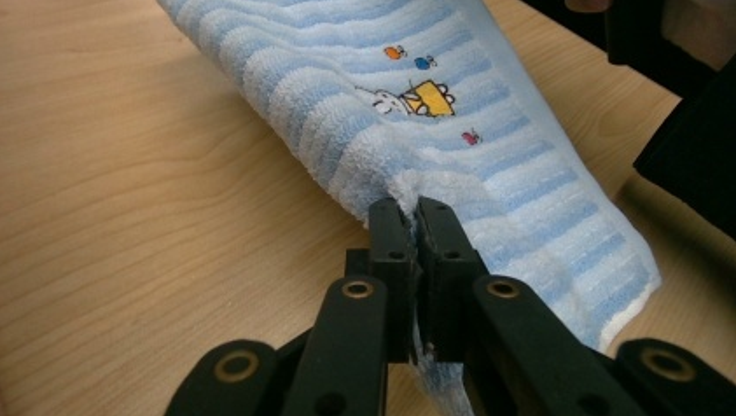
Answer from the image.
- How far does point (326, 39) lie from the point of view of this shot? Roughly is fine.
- Approx. 20 cm.
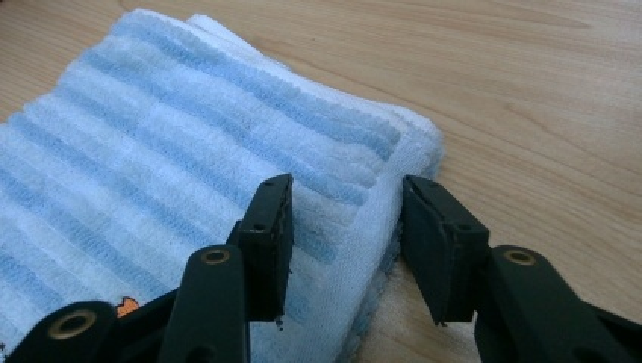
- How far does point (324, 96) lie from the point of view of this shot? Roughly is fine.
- Approx. 12 cm.
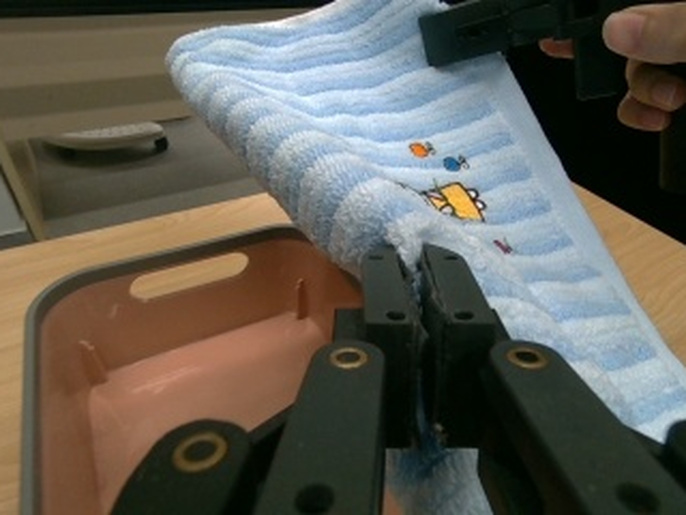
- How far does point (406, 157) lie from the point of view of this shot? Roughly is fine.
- Approx. 19 cm.
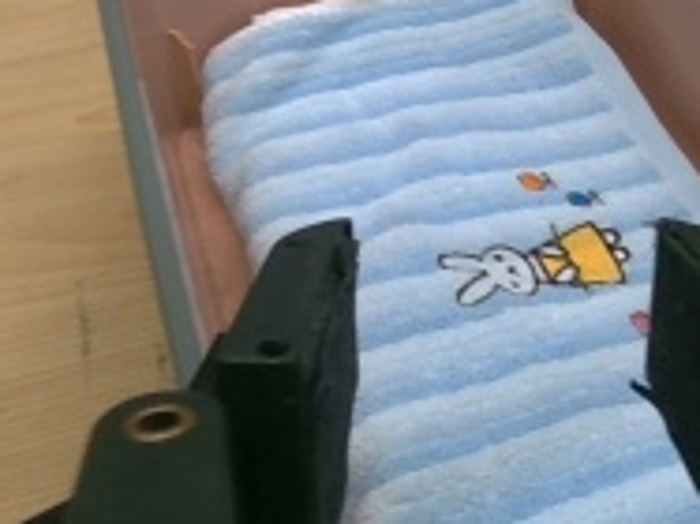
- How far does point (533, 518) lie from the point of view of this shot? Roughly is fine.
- Approx. 19 cm.
